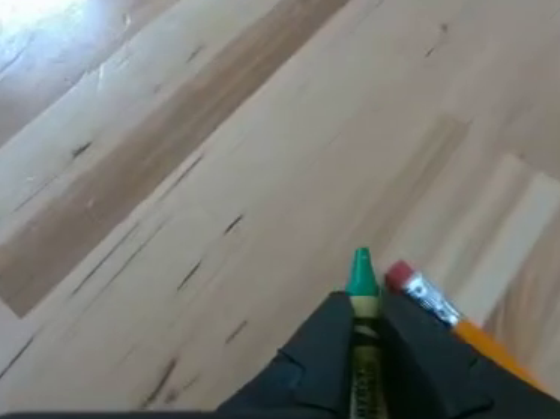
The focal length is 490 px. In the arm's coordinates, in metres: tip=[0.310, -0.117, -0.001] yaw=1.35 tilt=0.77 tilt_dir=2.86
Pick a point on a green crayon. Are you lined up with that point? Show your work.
Green crayon: pixel (364, 284)
Going straight down, the gripper lands at: (369, 320)
Offset right in the picture ≈ -0.002 m
Offset up in the picture ≈ 0.007 m
Picture right, in the arm's axes = (cos(yaw), sin(yaw)) = (cos(1.35), sin(1.35)) = (0.219, 0.976)
Picture up, in the arm's axes = (-sin(yaw), cos(yaw)) = (-0.976, 0.219)
Move = offset right × picture right + offset up × picture up = -0.002 × (0.219, 0.976) + 0.007 × (-0.976, 0.219) = (-0.007, 0.000) m
Goal = tip + move = (0.310, -0.117) + (-0.007, 0.000) = (0.303, -0.117) m
Distance to move = √((-0.007)² + 0.000²) = 0.007 m
Lined up (within 0.02 m)? 0.007 < 0.02, so yes
